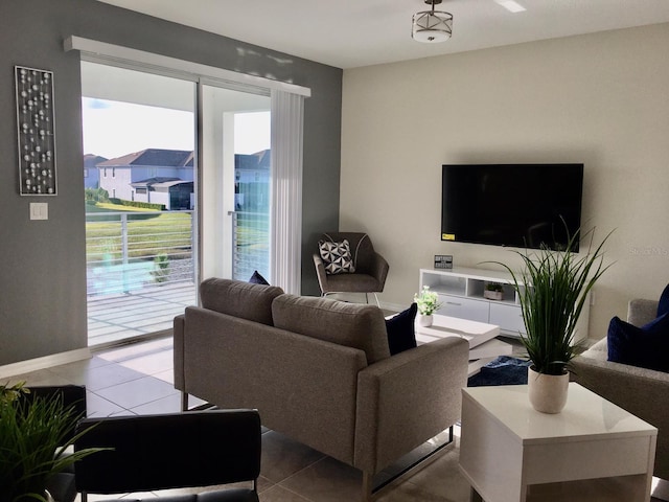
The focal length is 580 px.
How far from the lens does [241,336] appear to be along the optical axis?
2906 mm

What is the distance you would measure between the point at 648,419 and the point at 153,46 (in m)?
4.38

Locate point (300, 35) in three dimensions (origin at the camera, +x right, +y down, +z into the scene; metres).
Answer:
(-0.31, -1.95, 5.23)

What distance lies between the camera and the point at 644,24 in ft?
15.3

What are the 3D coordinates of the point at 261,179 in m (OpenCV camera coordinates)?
(-0.76, -0.75, 6.09)

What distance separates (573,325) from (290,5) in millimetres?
3322

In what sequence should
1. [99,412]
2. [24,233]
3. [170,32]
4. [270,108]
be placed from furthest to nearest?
[270,108] > [170,32] > [24,233] > [99,412]

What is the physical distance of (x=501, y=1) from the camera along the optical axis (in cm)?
419

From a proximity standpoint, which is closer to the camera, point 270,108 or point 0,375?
point 0,375

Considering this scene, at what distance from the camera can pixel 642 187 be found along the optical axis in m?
4.79

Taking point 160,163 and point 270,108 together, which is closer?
point 160,163

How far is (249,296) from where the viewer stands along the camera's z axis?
301 cm

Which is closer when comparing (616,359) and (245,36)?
(616,359)

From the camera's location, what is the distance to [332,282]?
589cm

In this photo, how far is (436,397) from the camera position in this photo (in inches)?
110

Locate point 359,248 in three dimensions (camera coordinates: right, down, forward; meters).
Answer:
(0.27, -0.03, 6.37)

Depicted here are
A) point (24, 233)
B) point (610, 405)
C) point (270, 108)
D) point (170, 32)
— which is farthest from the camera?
point (270, 108)

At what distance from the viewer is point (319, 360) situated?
2.57 m

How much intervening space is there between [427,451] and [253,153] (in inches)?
150

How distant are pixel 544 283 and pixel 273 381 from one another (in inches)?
52.9

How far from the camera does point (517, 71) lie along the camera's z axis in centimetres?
539

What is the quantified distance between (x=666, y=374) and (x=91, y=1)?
4.43 metres

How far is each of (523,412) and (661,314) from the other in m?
1.83
